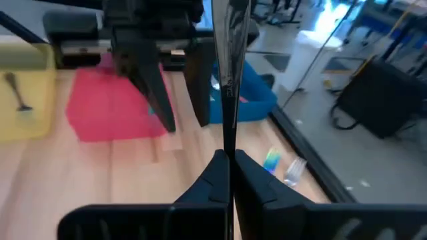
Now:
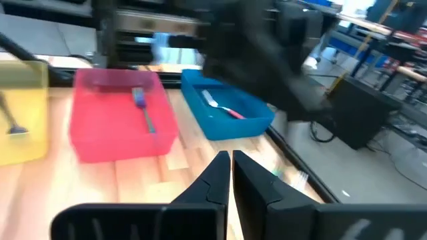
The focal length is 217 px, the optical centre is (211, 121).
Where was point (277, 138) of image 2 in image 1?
[278, 122]
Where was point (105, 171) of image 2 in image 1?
[101, 150]
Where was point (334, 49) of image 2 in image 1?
[367, 29]
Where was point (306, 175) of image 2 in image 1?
[305, 162]
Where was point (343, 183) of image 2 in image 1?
[362, 173]
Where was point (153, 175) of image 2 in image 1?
[148, 155]
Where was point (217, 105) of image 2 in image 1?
[220, 88]
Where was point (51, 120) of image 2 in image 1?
[56, 100]
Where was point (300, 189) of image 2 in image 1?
[296, 176]
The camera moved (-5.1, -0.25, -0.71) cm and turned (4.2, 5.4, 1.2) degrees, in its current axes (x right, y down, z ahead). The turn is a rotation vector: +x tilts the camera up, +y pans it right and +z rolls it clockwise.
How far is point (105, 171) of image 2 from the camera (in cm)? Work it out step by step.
Same point in image 1: (101, 150)
Lens distortion: small
Without the rotation = (101, 150) rotated by (-4.2, -5.4, -1.2) degrees = (73, 171)
Disparity in x = 73 - 105 = -32 px
Pixels from centre = 73 - 211 = -138 px
Depth = (focal length * move right - pixels from centre * move ahead) / disparity = (217 * (-5.1) - (-138) * (-0.71)) / (-32) = (-1106.7 - 97.98) / (-32) = -1204.68 / (-32) = 37.6 cm
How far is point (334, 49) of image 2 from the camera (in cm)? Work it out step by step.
Same point in image 1: (367, 29)
Lens distortion: small
Without the rotation = (367, 29) rotated by (-4.2, -5.4, -1.2) degrees = (333, 49)
Disparity in x = 333 - 334 = -1 px, too small to triangulate
Depth by eye: about 401.8 cm
